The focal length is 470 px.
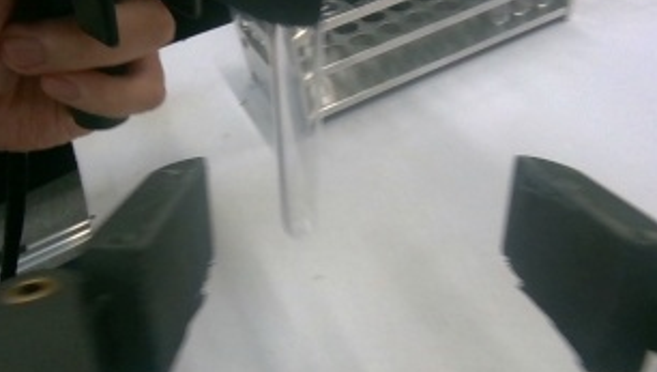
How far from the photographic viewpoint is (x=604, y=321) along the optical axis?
73 mm

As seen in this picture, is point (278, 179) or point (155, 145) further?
point (155, 145)

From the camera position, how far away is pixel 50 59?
0.168 m

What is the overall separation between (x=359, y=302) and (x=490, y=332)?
0.198ft

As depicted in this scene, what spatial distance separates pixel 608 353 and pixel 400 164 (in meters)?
0.218

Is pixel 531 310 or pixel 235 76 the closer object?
pixel 531 310

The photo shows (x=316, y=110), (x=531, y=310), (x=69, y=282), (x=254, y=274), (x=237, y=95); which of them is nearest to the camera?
(x=69, y=282)

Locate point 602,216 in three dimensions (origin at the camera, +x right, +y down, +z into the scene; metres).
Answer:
(0.043, 0.005, 0.073)

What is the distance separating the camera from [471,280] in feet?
0.729

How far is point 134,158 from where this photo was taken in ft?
1.118

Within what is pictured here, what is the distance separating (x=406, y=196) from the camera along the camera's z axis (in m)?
0.268

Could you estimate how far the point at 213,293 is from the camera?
0.793 ft

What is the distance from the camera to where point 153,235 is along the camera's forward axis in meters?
0.074

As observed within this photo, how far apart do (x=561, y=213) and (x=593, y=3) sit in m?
0.390

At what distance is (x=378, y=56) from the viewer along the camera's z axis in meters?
0.325

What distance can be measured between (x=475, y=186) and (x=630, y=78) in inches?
5.68

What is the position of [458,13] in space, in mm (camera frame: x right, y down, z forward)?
(90, -119, 326)

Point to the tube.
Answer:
[293,130]
